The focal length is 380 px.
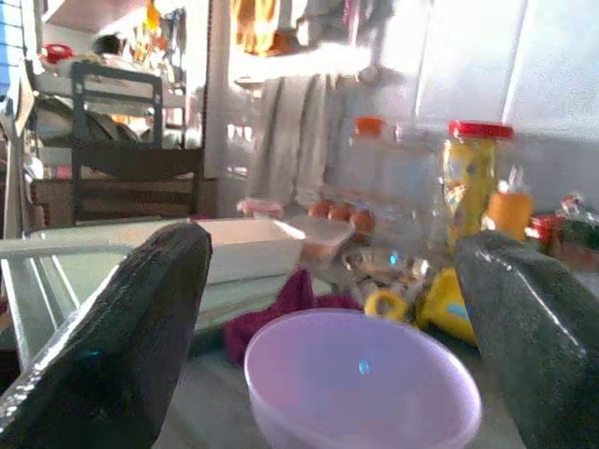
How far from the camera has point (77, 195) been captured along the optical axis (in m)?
1.092

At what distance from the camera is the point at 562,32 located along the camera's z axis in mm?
586

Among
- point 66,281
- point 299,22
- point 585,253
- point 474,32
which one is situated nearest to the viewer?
point 66,281

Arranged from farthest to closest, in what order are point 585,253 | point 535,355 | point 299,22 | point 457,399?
1. point 299,22
2. point 585,253
3. point 457,399
4. point 535,355

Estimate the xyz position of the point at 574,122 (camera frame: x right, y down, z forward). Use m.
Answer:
(0.428, -0.152, 0.581)

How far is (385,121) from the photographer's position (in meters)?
0.806

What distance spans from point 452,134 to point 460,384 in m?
0.474

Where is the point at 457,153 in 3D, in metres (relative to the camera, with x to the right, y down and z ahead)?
(0.255, -0.106, 0.604)

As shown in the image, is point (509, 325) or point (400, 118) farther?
point (400, 118)

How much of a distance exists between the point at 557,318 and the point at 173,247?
72mm

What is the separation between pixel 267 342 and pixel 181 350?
17.3 centimetres

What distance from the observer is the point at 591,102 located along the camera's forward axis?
1.853 feet

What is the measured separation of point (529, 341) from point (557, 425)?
13mm

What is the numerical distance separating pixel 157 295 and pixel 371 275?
1.437 ft

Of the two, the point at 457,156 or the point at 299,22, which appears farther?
the point at 299,22

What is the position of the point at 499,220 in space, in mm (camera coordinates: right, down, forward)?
(263, 1, 492)

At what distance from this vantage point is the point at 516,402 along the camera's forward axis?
0.073 m

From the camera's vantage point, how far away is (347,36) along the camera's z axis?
0.864m

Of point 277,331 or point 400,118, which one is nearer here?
point 277,331

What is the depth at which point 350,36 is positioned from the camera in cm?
85.9

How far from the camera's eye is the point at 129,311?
6.2 cm

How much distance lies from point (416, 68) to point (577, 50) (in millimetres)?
266

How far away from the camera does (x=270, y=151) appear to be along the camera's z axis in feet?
3.537
